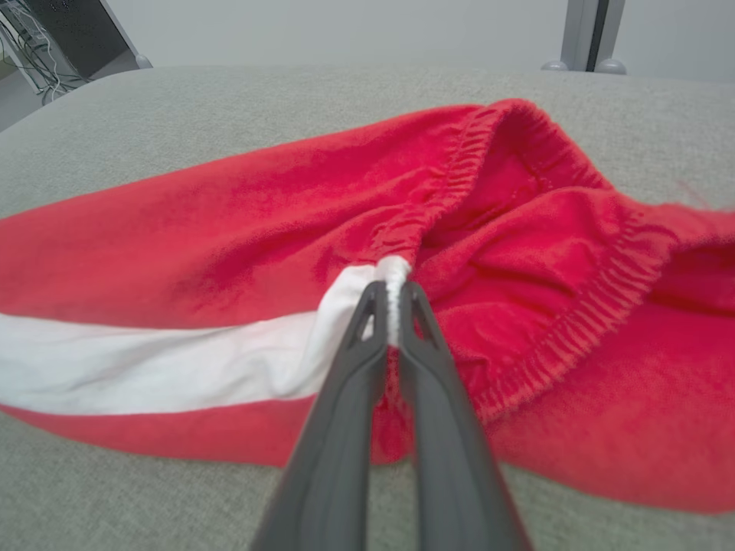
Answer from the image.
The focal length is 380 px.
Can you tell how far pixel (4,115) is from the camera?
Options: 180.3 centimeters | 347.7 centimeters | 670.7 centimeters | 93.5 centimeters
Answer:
180.3 centimeters
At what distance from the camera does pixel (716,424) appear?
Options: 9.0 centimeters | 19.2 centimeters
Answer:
9.0 centimeters
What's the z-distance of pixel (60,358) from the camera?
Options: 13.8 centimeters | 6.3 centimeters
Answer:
13.8 centimeters
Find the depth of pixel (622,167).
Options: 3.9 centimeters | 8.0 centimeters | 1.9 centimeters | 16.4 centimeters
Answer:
16.4 centimeters
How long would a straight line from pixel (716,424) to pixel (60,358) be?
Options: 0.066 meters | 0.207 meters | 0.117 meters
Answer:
0.207 meters
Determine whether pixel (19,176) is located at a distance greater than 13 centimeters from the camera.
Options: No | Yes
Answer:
Yes
